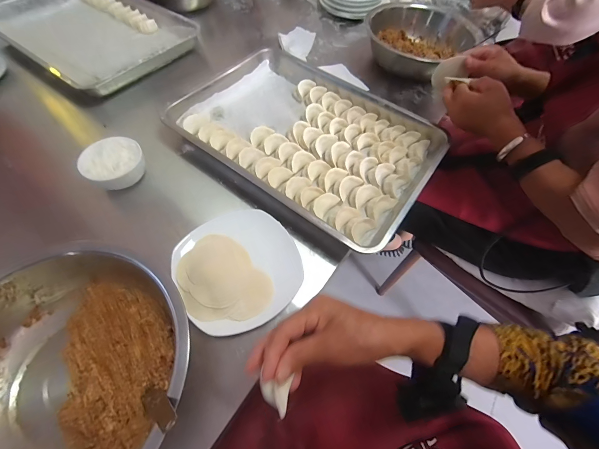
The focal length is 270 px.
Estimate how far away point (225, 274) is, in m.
0.372
